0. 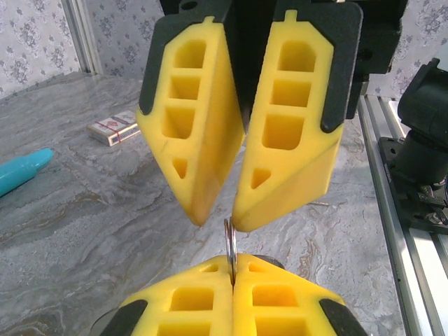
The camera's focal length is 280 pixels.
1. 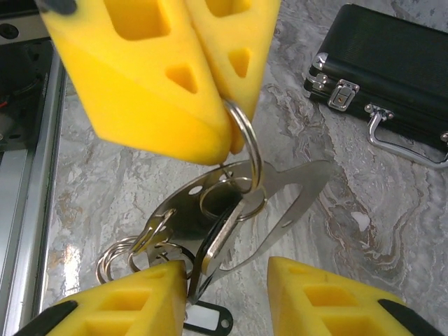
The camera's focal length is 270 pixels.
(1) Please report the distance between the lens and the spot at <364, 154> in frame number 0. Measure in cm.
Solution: 43.4 centimetres
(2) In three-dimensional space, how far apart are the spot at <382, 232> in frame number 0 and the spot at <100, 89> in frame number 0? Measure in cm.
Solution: 60.9 centimetres
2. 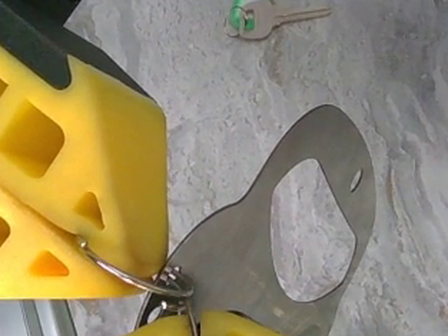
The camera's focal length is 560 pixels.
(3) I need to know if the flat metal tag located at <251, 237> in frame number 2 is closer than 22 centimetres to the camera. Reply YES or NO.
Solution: NO
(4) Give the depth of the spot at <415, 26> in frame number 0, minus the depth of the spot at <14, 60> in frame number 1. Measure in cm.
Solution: 24.6 centimetres
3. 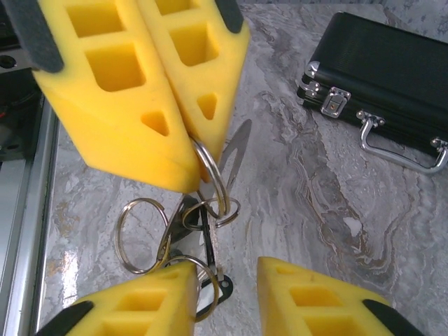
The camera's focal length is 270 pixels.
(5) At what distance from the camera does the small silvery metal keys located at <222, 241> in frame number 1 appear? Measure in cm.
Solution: 8.9 centimetres
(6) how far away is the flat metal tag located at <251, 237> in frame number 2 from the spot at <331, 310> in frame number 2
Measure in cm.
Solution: 5.2 centimetres
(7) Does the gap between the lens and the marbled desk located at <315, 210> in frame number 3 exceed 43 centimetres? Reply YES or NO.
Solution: NO
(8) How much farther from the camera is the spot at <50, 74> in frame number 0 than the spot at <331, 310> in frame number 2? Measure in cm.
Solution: 42.5 centimetres
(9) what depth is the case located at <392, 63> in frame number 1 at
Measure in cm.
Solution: 34.6 centimetres
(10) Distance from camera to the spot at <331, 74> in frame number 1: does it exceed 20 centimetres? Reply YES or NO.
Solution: YES
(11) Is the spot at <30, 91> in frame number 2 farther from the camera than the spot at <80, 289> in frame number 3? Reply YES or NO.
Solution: NO
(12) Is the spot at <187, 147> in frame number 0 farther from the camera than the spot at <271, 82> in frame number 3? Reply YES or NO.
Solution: NO
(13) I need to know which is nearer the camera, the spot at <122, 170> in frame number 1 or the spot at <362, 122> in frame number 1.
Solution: the spot at <122, 170> in frame number 1
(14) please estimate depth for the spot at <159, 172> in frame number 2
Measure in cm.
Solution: 10.9 centimetres
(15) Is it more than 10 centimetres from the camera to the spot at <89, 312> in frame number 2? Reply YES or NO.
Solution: YES
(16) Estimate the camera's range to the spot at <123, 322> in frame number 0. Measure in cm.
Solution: 5.6 centimetres
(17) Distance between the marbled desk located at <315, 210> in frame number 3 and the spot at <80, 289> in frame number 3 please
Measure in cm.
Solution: 23.1 centimetres
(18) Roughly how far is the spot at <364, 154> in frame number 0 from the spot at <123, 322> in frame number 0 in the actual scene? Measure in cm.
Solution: 45.1 centimetres
